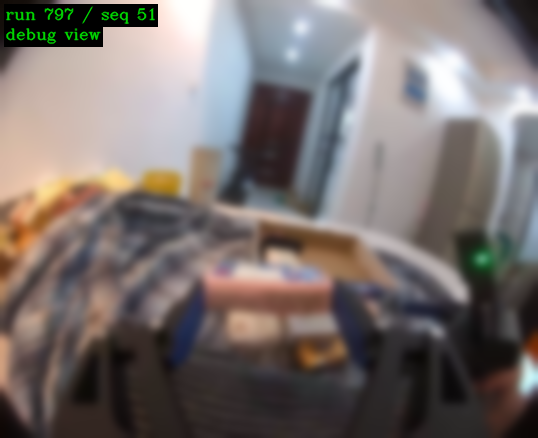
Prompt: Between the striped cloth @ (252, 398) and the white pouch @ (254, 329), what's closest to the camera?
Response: That's the striped cloth.

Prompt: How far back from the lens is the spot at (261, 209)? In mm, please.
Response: Looks like 2992 mm.

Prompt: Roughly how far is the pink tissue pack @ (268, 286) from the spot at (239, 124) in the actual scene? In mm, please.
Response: I get 3694 mm.

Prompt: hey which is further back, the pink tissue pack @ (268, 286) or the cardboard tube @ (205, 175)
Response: My answer is the cardboard tube.

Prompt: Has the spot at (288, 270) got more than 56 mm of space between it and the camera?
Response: yep

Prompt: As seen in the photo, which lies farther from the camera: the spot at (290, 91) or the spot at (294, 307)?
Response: The spot at (290, 91) is the farther one.

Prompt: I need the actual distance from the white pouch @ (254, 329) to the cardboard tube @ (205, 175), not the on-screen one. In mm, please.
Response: Best guess: 373 mm.

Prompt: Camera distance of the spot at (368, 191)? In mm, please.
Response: That's 1582 mm.

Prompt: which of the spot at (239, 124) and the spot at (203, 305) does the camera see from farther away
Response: The spot at (239, 124) is further.

